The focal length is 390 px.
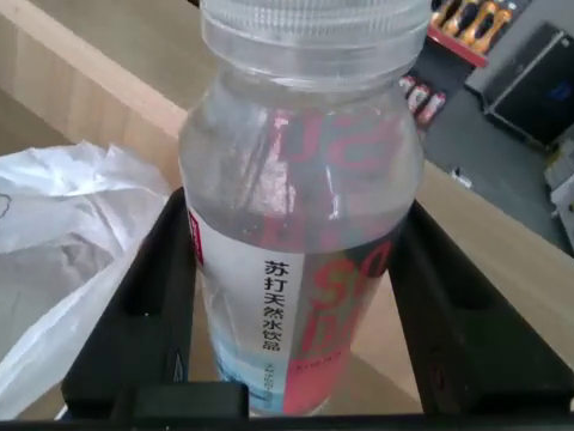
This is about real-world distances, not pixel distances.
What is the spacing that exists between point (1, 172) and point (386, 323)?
17.30 inches

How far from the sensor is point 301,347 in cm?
11.8

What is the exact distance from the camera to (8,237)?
39.6 cm

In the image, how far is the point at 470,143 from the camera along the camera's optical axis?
3965mm

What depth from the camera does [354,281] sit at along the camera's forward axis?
100mm

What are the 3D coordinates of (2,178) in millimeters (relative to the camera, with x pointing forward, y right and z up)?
(340, -265, 34)

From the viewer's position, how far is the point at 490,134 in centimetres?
435.9

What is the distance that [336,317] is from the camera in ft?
0.359

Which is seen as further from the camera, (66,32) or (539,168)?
(539,168)

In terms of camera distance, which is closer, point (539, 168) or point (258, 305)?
point (258, 305)

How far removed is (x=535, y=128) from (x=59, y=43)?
558.1 cm

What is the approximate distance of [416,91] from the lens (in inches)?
85.58

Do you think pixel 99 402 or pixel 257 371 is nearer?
pixel 99 402

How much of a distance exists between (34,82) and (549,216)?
404.9 cm

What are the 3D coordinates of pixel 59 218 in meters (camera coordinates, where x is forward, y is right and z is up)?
(0.416, -0.256, -0.003)

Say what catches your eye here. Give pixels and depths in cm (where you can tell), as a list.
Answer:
- bag [4,274]: 38.4 cm
- bottle [307,238]

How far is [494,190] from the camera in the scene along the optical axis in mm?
3468

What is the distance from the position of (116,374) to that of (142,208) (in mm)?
305
